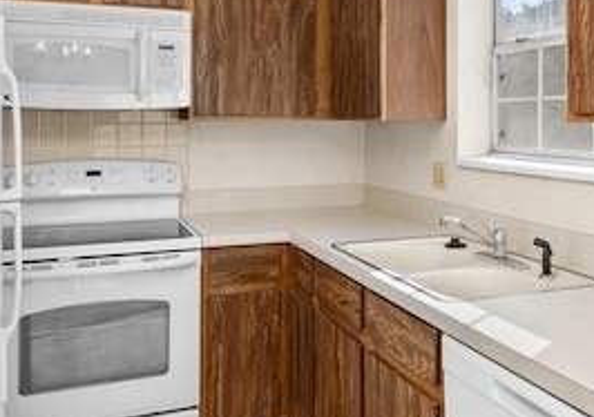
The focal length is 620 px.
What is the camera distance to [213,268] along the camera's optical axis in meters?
2.59

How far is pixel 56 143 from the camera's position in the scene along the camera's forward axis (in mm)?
2904

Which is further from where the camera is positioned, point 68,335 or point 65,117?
point 65,117

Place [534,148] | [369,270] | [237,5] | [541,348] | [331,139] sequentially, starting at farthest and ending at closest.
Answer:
[331,139] > [237,5] > [534,148] > [369,270] > [541,348]

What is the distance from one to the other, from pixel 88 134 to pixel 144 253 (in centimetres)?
81

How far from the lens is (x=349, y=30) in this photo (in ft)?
9.04

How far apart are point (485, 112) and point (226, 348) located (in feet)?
4.80

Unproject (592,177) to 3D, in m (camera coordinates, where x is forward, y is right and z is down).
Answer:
(1.83, 0.91, -0.10)

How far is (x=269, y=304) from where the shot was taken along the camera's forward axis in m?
2.68

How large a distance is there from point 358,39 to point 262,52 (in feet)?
1.56

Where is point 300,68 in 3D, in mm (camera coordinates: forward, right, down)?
(2937, 24, -690)

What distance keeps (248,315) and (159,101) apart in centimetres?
98

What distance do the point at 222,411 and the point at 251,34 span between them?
1656 mm

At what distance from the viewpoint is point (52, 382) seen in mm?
2426

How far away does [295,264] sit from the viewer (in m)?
2.62

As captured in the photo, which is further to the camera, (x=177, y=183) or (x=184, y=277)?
(x=177, y=183)

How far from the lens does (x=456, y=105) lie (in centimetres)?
253

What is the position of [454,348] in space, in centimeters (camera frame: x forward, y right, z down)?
(148, 38, 33)

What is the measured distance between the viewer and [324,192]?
11.0 ft

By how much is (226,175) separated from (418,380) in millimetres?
1784

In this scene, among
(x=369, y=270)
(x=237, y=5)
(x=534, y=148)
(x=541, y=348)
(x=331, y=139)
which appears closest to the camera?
(x=541, y=348)

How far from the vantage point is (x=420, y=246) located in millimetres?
2387

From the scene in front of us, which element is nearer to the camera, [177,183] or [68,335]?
[68,335]
